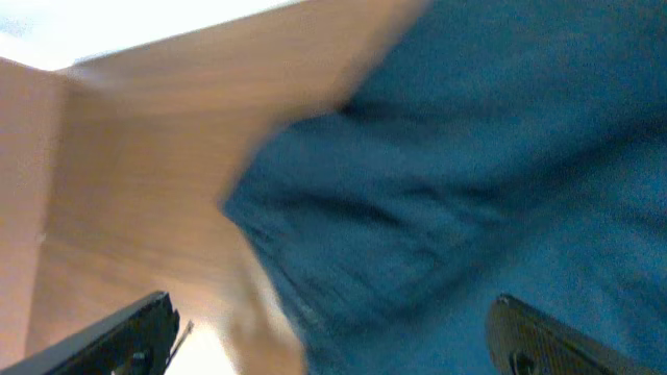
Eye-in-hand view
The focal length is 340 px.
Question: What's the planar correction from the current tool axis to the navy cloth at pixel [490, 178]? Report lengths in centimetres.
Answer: right by 13.5 centimetres; down by 4.2 centimetres

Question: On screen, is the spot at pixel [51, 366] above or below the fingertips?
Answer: below

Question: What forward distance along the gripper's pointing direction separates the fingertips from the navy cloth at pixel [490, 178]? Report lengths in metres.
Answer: roughly 0.194 metres

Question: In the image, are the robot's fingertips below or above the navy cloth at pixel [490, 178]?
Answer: below

